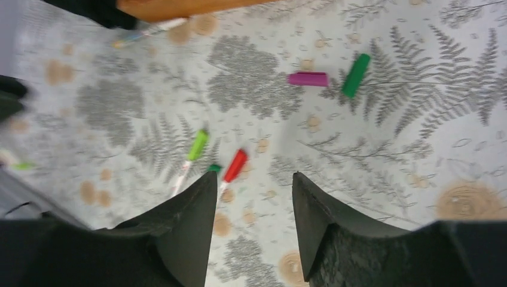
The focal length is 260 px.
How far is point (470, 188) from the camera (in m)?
0.220
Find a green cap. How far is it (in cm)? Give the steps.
Location: (354, 78)
Edge pixels: (346, 95), (366, 54)
Span in the image = sqrt((366 - 346)**2 + (95 - 54)**2) = 46 px
Actual span ~ 4.1 cm
Distance = focal length * actual span / span in the image = 260 * 4.1 / 46 = 23.2 cm
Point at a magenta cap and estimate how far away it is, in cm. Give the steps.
Location: (303, 78)
Edge pixels: (288, 77), (327, 79)
Span in the image = sqrt((327 - 288)**2 + (79 - 77)**2) = 39 px
Actual span ~ 4.0 cm
Distance = focal length * actual span / span in the image = 260 * 4.0 / 39 = 26.7 cm
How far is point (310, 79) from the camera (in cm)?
26.1
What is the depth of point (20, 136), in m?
0.503
